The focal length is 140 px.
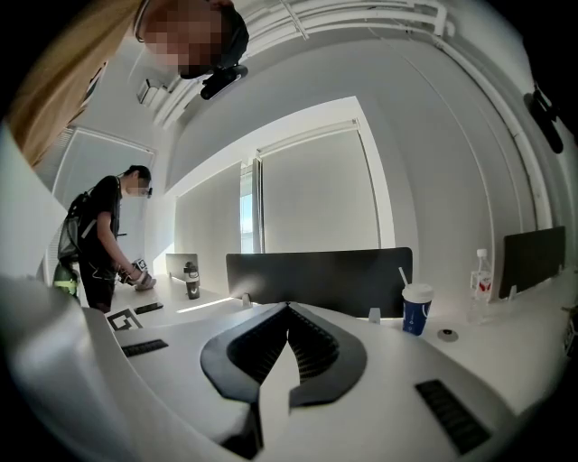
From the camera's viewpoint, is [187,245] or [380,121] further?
[187,245]

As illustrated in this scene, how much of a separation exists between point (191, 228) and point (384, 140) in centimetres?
164.3

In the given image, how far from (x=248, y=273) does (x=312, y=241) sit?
386mm

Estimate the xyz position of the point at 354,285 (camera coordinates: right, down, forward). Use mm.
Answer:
(216, 168, 409)

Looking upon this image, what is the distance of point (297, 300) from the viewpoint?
1.630ft

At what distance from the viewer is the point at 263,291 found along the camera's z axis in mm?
569

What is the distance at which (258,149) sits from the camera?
0.919 metres

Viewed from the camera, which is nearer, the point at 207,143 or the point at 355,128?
the point at 355,128

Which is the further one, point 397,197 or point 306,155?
point 306,155

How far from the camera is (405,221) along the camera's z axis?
0.409 metres

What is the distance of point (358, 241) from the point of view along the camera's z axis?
66.9cm

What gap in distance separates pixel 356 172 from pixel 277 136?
1.871 feet

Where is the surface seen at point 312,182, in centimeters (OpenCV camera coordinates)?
(13.9, -31.2, 78.3)

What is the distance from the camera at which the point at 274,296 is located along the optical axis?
54.3 cm

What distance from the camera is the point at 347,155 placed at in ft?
2.294

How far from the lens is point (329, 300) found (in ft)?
1.456

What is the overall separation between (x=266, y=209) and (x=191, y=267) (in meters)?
0.585

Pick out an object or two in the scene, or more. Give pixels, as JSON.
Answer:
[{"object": "person", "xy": [99, 238]}, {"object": "blue cup", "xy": [416, 308]}, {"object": "bottle", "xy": [480, 275]}]
